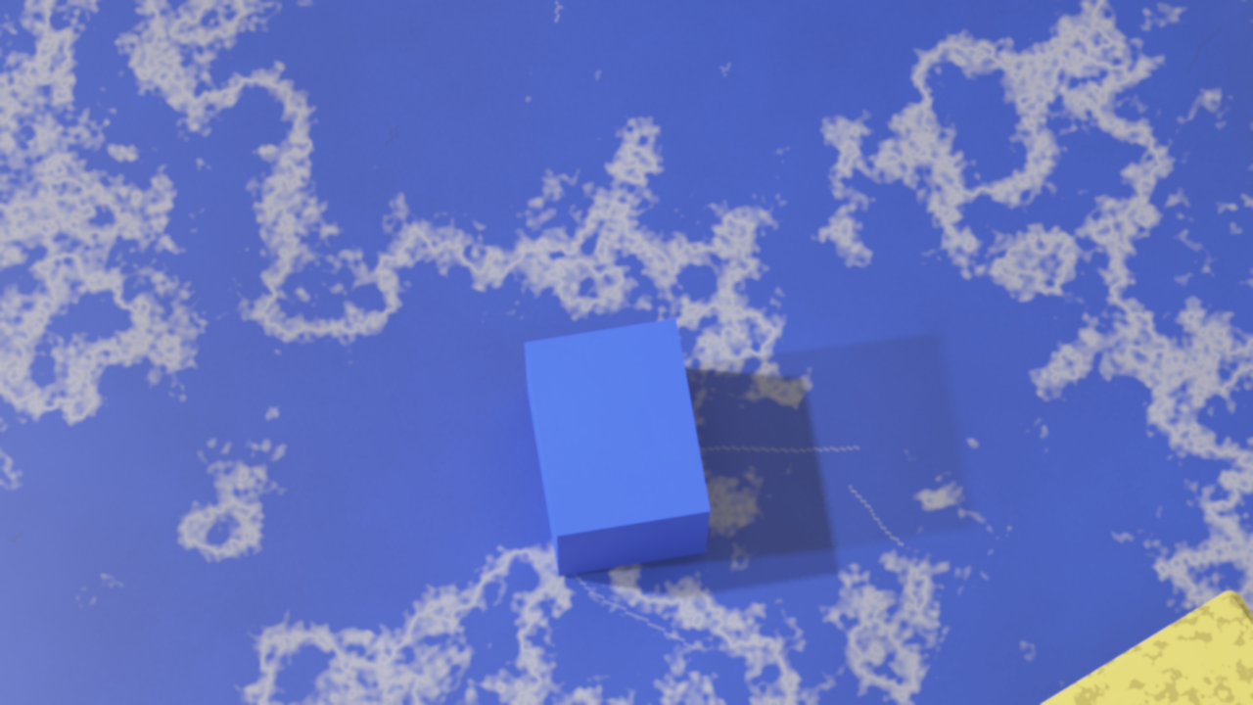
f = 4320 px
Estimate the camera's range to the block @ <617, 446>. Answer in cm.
97.9 cm.
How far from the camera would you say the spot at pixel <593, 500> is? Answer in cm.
97.6 cm.
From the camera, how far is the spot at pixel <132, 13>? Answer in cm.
105.1 cm.
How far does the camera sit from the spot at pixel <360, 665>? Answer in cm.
101.0 cm.
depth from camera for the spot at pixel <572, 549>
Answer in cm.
99.0 cm.
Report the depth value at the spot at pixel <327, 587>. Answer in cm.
101.5 cm.
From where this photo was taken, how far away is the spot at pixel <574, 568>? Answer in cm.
101.0 cm.
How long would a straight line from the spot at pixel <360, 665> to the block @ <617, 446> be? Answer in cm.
8.5 cm.
